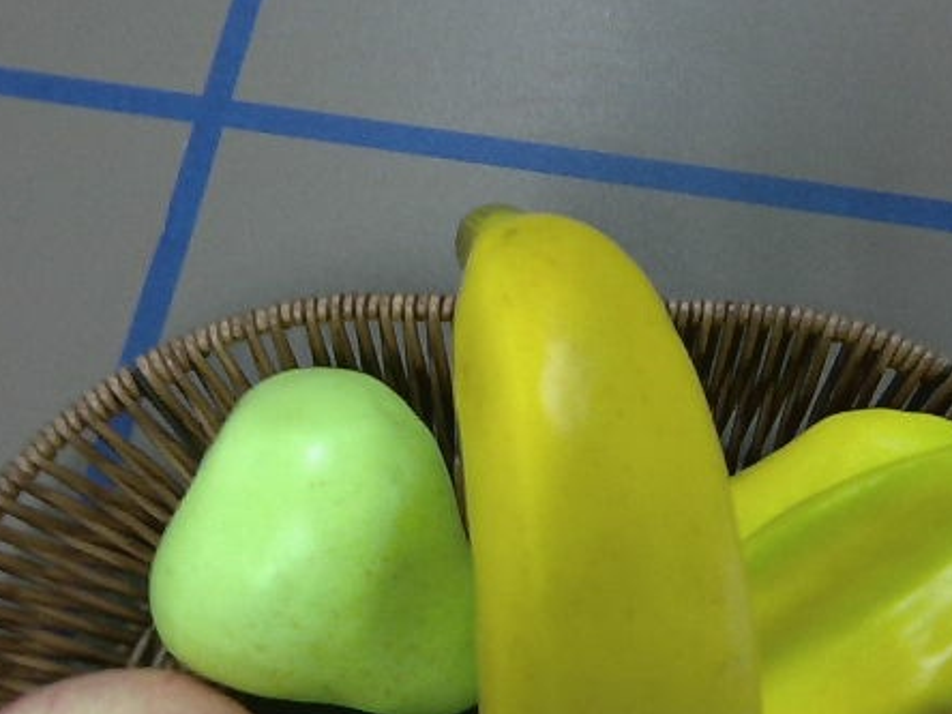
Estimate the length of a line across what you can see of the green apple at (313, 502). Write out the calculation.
Physical size: about 7.5 cm
Opposite edges: (313, 367), (313, 700)
Size in the image = 700 - 367 = 333 px
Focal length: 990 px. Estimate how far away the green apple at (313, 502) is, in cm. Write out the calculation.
Distance from the camera = focal length * physical size / size in the image = 990 * 7.5 / 333 = 22.3 cm
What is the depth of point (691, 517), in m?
0.132
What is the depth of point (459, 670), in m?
0.227
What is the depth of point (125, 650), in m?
0.268
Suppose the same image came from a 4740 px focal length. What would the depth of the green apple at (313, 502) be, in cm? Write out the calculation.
Distance from the camera = focal length * physical size / size in the image = 4740 * 7.5 / 333 = 106.8 cm
